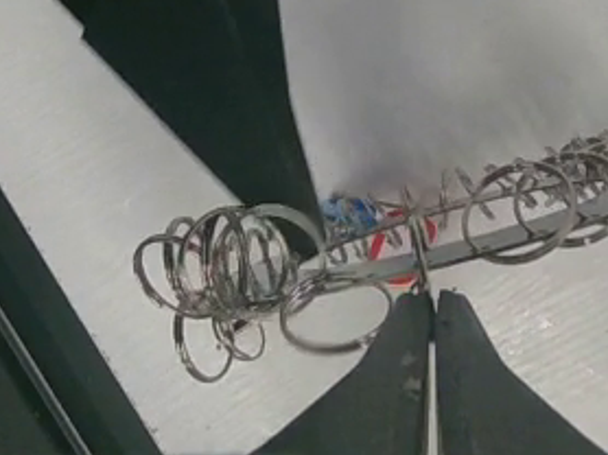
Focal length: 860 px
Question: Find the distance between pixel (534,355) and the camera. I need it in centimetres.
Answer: About 35.3 cm

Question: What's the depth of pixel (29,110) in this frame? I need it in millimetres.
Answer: About 380 mm

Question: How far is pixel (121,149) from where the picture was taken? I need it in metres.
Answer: About 0.375 m

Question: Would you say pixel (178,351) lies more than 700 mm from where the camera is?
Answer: No

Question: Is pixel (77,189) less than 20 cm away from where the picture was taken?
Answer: No

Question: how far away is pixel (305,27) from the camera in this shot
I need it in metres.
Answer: About 0.357 m

